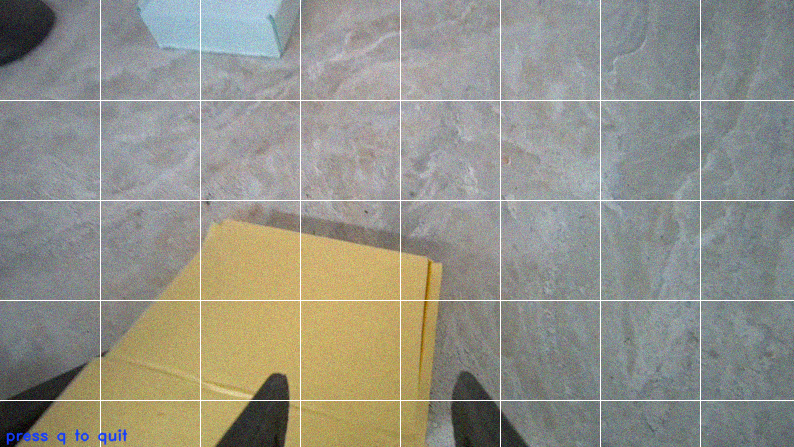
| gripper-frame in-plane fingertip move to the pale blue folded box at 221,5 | left 144 millimeters, up 106 millimeters |
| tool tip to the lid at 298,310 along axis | 79 millimeters |
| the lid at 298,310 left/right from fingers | left 35 millimeters |
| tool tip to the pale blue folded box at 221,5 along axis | 333 millimeters |
